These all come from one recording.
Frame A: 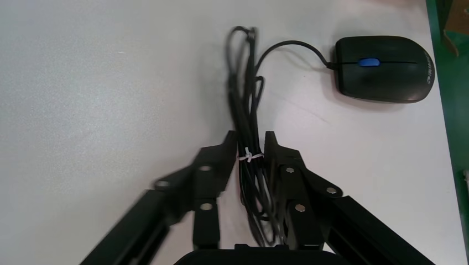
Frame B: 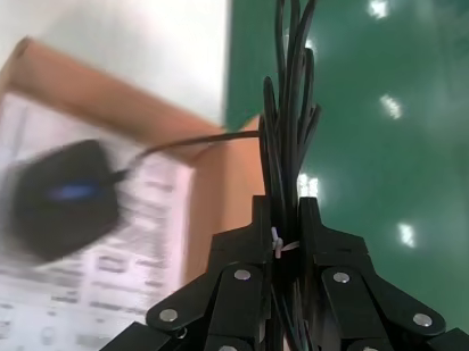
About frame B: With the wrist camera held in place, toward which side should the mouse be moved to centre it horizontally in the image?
right
